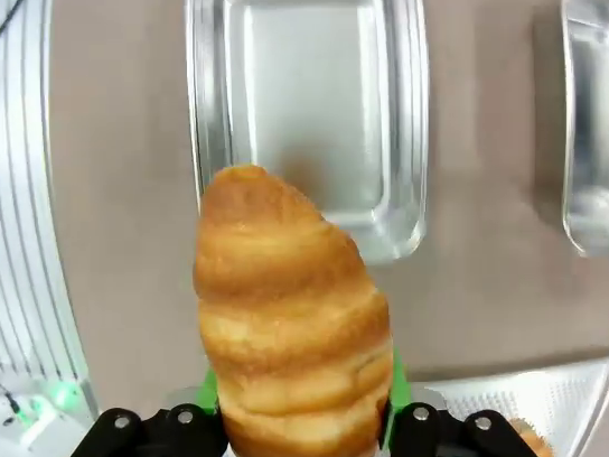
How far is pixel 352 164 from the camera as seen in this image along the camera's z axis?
268mm

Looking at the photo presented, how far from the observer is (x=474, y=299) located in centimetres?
29.6

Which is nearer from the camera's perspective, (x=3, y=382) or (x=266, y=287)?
(x=266, y=287)

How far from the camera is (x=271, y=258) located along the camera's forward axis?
98 millimetres

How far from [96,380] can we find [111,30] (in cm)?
28.8

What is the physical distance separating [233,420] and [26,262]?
1.525 ft

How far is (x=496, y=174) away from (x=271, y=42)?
0.600 ft

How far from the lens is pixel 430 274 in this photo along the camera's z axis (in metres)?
0.290

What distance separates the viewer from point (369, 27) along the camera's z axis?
24.4 centimetres

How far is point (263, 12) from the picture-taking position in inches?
9.49

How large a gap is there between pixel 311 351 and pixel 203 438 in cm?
3.6

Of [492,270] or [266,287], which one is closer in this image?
[266,287]

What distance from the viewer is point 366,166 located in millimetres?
268

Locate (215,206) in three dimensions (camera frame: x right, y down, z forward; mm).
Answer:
(-23, -6, 104)

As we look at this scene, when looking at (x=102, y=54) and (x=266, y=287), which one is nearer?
(x=266, y=287)

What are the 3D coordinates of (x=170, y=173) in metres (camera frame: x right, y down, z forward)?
(-0.092, -0.039, 0.269)

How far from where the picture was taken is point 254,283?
9.8 cm

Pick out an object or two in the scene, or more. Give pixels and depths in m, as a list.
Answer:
- croissant [291, 341]: 0.097 m
